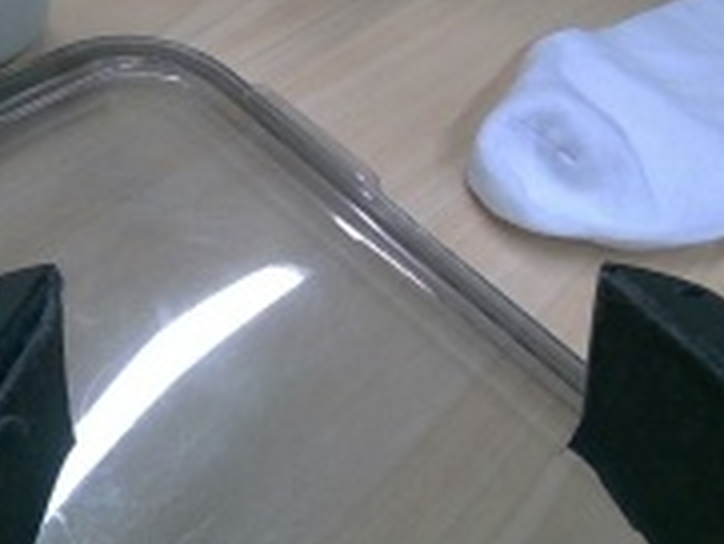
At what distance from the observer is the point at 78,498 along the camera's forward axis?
146mm

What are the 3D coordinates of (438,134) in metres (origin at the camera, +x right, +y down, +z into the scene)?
(0.019, -0.037, 0.237)

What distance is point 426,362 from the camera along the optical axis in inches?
7.41

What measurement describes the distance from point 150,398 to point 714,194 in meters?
0.162

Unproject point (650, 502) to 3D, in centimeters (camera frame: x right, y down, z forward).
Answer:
(2.9, 2.3, 9.2)

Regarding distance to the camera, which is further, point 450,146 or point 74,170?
point 450,146

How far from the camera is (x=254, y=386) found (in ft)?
0.561

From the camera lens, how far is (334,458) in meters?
0.167

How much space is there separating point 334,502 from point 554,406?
0.056 metres

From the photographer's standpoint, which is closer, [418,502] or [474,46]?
[418,502]

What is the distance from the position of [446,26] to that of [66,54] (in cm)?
11.8

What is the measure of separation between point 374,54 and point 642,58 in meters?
0.091

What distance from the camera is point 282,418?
169 millimetres

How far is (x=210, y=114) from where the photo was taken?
212 mm

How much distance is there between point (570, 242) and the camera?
0.743 ft

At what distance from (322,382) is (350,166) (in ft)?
0.206

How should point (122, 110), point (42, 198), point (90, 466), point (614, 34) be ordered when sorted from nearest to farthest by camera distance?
point (90, 466), point (42, 198), point (122, 110), point (614, 34)

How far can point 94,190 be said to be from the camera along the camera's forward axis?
187mm

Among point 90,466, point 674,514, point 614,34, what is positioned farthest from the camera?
point 614,34

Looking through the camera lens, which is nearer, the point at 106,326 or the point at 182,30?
the point at 106,326

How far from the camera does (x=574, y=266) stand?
0.728 ft

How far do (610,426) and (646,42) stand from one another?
0.730ft

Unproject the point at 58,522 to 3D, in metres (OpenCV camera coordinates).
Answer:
(-0.052, 0.043, 0.143)
